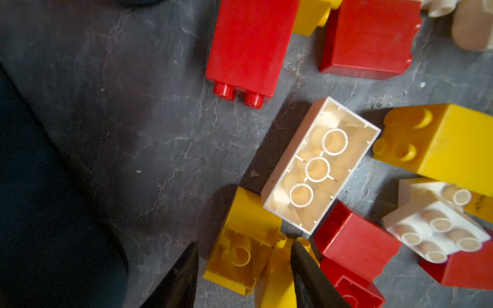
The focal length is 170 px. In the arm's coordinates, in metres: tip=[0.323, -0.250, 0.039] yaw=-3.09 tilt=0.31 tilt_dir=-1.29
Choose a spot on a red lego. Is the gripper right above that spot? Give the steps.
Red lego: pixel (254, 25)
Where the gripper would land: (244, 241)
Error right in the picture ≈ 0.005 m
Error up in the picture ≈ 0.104 m
Picture right, in the arm's axes = (cos(yaw), sin(yaw)) = (cos(-3.09), sin(-3.09)) = (-0.999, -0.052)
Picture up, in the arm's axes = (-sin(yaw), cos(yaw)) = (0.052, -0.999)
Move = error right × picture right + error up × picture up = 0.005 × (-0.999, -0.052) + 0.104 × (0.052, -0.999) = (0.000, -0.104) m
New position = tip + move = (0.323, -0.250) + (0.000, -0.104) = (0.323, -0.354) m
Length of the move = √(0.000² + (-0.104)²) = 0.104 m
Lined up (within 0.02 m)? 0.104 ≥ 0.02, so no
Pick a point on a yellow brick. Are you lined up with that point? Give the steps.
Yellow brick: pixel (435, 140)
Where the gripper would land: (244, 241)
Error right in the picture ≈ 0.088 m
Error up in the picture ≈ 0.058 m
Picture right, in the arm's axes = (cos(yaw), sin(yaw)) = (cos(-3.09), sin(-3.09)) = (-0.999, -0.052)
Picture up, in the arm's axes = (-sin(yaw), cos(yaw)) = (0.052, -0.999)
Move = error right × picture right + error up × picture up = 0.088 × (-0.999, -0.052) + 0.058 × (0.052, -0.999) = (-0.085, -0.063) m
New position = tip + move = (0.323, -0.250) + (-0.085, -0.063) = (0.238, -0.313) m
Length of the move = √((-0.085)² + (-0.063)²) = 0.106 m
Lined up (within 0.02 m)? 0.106 ≥ 0.02, so no
